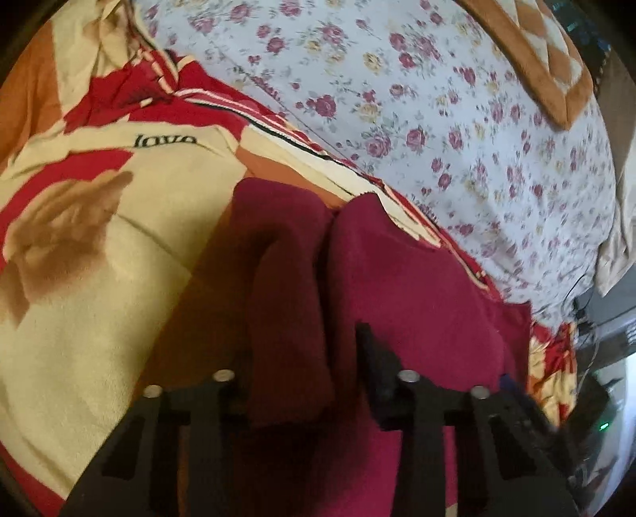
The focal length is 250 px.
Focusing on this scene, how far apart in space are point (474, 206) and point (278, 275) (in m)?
0.32

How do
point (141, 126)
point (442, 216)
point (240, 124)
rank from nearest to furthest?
1. point (141, 126)
2. point (240, 124)
3. point (442, 216)

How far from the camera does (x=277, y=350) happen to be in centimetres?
8.9

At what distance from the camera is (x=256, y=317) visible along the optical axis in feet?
0.33

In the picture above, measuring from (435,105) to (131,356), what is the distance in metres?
0.36

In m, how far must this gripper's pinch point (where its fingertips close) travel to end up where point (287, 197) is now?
0.08

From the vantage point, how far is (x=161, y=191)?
11.9cm

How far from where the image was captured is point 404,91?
21.7 cm

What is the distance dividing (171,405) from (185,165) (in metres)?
0.14

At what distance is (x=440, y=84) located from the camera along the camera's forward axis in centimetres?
21.3

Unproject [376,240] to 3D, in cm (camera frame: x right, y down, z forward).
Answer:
(3.9, -1.8, 16.1)

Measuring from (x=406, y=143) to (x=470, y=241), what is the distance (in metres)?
0.19

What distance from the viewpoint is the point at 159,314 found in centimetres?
9.5

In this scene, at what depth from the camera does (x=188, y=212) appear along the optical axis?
4.98 inches

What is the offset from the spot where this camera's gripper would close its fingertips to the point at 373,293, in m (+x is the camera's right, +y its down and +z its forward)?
(0.032, -0.019, 0.009)

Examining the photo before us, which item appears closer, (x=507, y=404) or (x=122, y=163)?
(x=507, y=404)

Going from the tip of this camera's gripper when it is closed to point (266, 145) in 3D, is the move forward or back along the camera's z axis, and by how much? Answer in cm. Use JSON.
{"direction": "forward", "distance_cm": 7.8}

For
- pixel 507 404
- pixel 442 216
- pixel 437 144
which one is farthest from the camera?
pixel 442 216

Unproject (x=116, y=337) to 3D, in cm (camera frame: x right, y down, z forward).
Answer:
(-9.0, 3.2, 7.8)

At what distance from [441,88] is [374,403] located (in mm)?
334

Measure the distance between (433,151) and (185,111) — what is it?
28.3 cm

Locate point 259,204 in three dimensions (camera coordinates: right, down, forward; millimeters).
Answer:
(-35, -37, 138)

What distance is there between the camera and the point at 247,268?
5.08 inches

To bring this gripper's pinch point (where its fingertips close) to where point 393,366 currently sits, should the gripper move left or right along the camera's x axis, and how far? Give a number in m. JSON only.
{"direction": "right", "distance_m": 0.029}

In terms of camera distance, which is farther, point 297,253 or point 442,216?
point 442,216

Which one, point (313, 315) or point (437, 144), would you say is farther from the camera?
point (437, 144)

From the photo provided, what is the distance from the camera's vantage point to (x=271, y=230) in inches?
4.88
